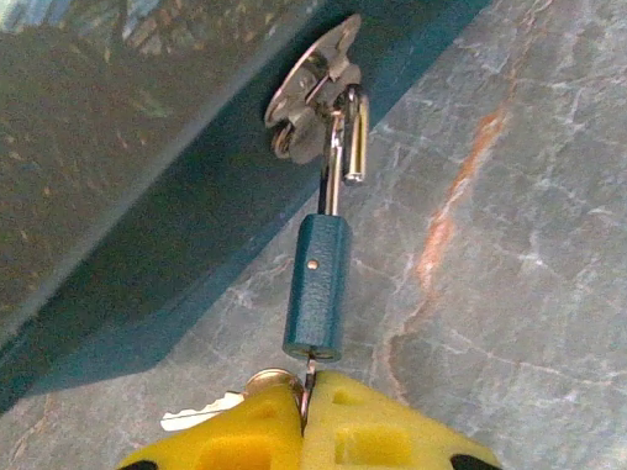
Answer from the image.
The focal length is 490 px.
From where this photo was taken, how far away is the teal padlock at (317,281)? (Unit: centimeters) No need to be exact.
9 cm

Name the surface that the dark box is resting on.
A grey, marble-patterned surface

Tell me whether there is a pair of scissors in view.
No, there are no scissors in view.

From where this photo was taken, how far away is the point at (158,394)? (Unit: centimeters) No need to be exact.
14 cm

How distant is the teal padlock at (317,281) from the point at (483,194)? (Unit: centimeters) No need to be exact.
7 cm

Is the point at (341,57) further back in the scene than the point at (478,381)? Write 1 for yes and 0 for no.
0

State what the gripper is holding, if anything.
A key

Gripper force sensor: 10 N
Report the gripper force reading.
10 N

